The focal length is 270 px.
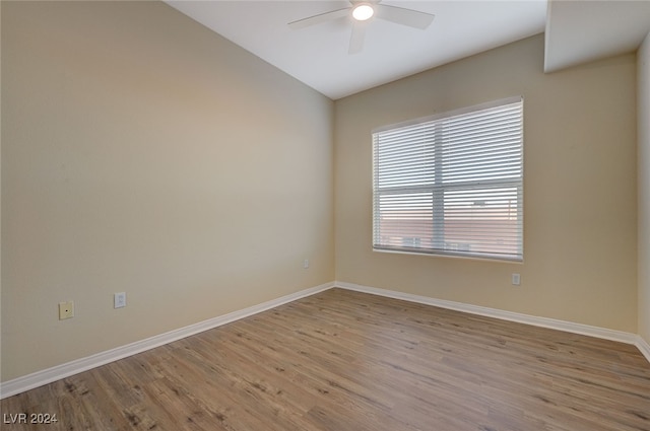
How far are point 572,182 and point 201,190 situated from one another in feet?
11.0

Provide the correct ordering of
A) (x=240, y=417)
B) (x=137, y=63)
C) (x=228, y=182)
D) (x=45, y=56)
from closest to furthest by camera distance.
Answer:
(x=240, y=417)
(x=45, y=56)
(x=137, y=63)
(x=228, y=182)

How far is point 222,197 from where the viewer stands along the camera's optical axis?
8.91 ft

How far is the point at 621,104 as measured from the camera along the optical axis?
2258 millimetres

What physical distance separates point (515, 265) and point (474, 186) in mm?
891

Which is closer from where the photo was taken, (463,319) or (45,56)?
(45,56)

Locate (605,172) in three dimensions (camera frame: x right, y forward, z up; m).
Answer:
(2.38, 2.31, 0.36)

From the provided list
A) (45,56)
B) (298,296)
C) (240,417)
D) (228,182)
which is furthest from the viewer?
(298,296)

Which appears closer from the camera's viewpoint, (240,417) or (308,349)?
(240,417)

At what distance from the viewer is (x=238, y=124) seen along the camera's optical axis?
2.85 m

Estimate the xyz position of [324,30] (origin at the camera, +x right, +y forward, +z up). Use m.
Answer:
(0.00, 2.54, 1.72)

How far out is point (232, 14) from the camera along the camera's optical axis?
7.80 feet

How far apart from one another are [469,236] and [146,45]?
350 centimetres

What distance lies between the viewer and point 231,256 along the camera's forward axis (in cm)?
279

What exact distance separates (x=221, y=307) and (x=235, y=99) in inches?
83.3

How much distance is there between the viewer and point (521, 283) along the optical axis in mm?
2686

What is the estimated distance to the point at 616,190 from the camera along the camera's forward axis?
89.6 inches

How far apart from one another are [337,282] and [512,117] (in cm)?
295

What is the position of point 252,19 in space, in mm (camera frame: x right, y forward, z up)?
(-647, 2436, 1747)

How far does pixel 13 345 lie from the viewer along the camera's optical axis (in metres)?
1.63

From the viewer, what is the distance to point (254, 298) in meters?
3.01

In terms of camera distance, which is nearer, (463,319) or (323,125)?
(463,319)

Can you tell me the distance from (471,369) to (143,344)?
2.46 meters
